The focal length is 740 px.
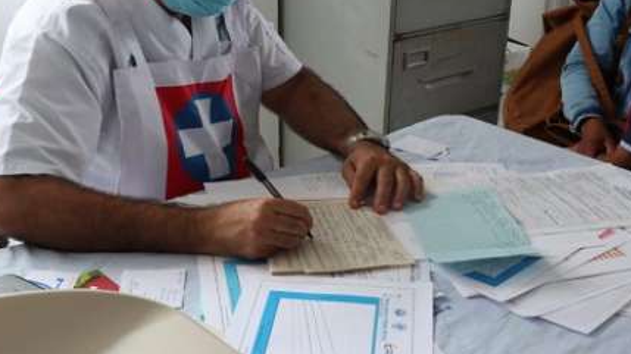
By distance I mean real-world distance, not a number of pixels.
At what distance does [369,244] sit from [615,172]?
1.76 ft

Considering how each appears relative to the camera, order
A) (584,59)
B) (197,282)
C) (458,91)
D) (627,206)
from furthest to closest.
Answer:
(458,91), (584,59), (627,206), (197,282)

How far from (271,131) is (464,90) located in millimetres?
770

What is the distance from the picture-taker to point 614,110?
184cm

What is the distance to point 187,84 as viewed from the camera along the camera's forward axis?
137 centimetres

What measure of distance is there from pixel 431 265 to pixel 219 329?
32 centimetres

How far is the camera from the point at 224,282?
979 mm

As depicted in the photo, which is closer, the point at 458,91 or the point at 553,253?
the point at 553,253

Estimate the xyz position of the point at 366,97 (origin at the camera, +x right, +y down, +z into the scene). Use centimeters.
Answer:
(17, -26, 242)

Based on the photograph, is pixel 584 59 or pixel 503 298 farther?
pixel 584 59

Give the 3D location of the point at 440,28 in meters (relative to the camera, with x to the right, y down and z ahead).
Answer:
(0.40, -0.48, 2.35)

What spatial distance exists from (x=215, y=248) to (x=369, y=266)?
0.21 meters

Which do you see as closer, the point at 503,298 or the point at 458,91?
the point at 503,298

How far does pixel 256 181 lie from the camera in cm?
128

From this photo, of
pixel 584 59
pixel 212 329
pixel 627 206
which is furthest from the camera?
pixel 584 59

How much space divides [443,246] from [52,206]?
561 mm

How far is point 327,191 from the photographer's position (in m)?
1.26

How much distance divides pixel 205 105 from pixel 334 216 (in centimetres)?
39

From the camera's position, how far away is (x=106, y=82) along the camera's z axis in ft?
4.10

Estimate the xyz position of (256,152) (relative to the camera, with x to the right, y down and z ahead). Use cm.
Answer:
(-12, -5, 153)

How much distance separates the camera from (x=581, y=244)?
1080 millimetres

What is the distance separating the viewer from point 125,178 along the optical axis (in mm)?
1354

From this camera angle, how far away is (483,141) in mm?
1454
